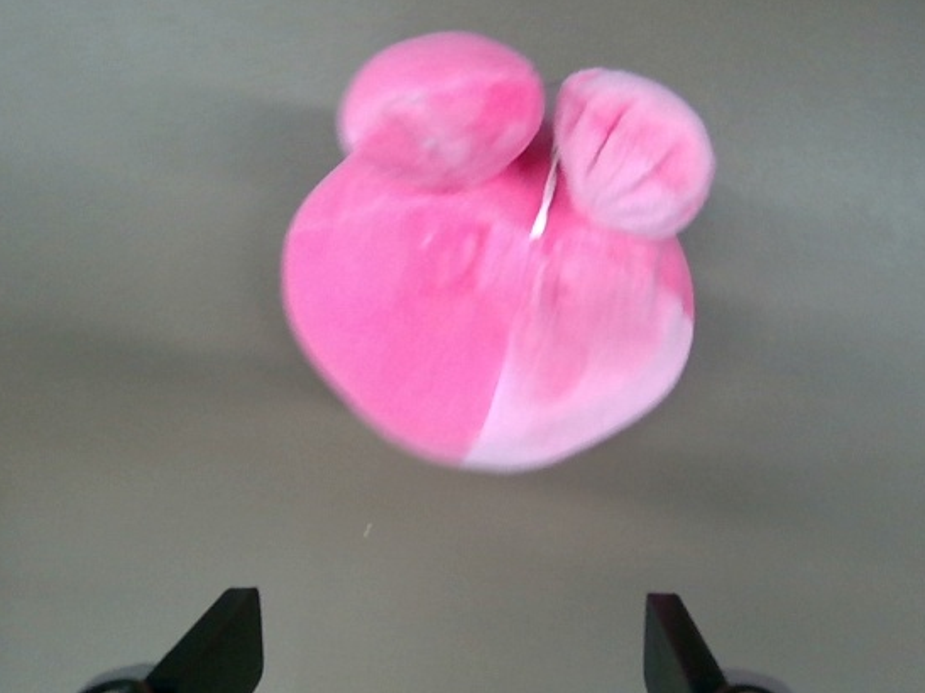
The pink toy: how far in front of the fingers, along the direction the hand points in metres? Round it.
0.07 meters
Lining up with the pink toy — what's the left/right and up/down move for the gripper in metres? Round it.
0.01 meters to the right, 0.08 meters up
